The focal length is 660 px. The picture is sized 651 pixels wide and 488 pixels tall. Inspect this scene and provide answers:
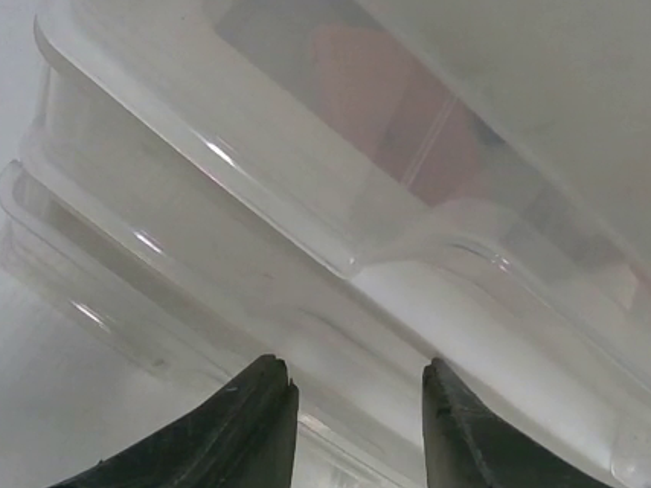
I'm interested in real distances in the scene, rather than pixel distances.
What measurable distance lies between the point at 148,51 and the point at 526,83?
0.262 feet

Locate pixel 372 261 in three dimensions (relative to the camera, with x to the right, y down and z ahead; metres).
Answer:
(0.011, 0.004, 0.148)

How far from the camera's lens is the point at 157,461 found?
0.286 feet

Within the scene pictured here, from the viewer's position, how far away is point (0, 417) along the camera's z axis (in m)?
0.22

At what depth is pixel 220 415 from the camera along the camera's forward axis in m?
0.10

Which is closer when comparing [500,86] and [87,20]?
[500,86]

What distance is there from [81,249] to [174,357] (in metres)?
0.05

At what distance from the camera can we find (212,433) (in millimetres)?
97

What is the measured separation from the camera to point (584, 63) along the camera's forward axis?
2.80 inches

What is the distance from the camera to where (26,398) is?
8.93 inches

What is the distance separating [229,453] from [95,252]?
0.15 m

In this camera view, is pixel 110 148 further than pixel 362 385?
No

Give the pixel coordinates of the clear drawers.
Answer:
(237, 224)

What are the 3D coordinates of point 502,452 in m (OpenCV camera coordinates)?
(0.024, 0.028, 0.086)

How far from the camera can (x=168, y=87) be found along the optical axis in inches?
5.21

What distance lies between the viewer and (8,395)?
0.23 metres

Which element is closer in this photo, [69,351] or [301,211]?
[301,211]

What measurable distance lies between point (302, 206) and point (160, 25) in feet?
0.15
